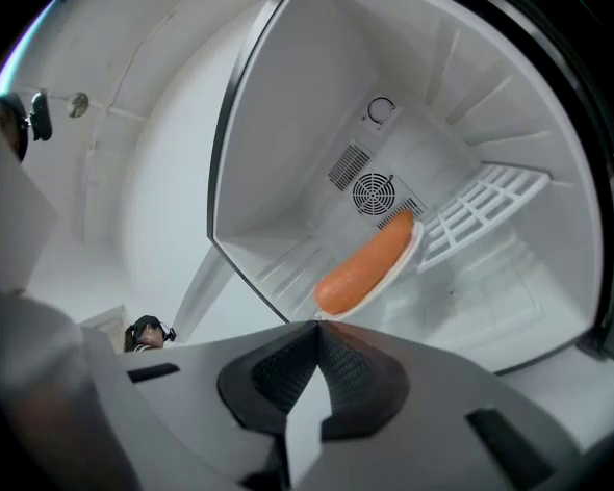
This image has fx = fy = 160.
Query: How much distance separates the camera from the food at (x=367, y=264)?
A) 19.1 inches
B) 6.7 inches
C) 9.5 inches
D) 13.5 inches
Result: B) 6.7 inches
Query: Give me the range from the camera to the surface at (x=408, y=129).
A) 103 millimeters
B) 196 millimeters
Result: B) 196 millimeters
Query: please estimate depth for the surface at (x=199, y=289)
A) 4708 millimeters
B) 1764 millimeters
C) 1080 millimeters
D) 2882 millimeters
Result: C) 1080 millimeters
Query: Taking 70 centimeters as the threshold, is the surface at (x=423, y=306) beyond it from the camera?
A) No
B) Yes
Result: A) No
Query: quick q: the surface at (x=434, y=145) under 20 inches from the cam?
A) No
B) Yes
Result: B) Yes
